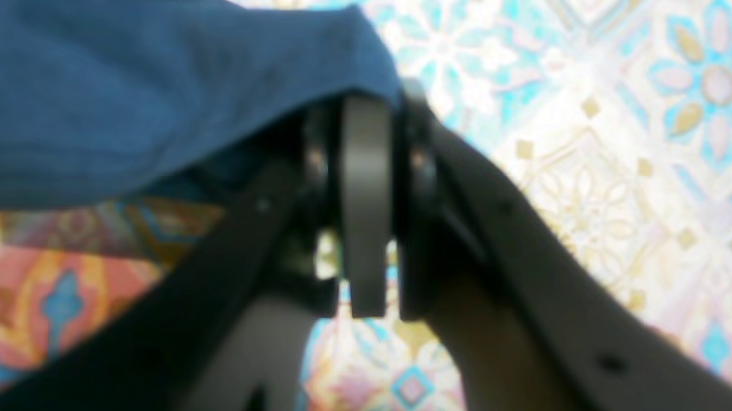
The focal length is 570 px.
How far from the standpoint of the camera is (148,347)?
2.41 inches

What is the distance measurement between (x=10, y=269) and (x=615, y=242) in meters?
0.222

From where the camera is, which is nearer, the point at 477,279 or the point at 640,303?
the point at 477,279

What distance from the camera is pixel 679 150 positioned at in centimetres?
23.3

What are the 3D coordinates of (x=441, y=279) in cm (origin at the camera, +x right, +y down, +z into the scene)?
(1.2, 1.2, 9.4)

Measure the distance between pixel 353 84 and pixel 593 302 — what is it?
0.196 feet

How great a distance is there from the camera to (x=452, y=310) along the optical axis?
92 millimetres

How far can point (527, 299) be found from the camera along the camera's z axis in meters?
0.066

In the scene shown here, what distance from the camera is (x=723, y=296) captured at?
0.769 ft

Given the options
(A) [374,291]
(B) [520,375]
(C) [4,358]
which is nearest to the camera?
(B) [520,375]

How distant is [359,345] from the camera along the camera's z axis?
212 millimetres

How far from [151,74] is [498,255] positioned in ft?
0.391

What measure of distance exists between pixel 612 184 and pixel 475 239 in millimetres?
171

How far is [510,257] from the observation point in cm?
7.3

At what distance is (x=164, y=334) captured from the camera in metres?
0.063

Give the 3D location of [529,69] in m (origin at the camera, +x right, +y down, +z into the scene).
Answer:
(0.066, -0.055, 0.224)

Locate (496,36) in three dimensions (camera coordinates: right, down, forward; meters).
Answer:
(0.053, -0.068, 0.222)

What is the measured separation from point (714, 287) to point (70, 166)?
241 millimetres

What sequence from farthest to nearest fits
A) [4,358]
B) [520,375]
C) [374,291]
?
[4,358] > [374,291] > [520,375]

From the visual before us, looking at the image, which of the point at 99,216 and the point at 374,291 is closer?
the point at 374,291

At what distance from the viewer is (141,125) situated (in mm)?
154

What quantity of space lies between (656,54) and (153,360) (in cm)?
23.9

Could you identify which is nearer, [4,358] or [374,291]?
[374,291]
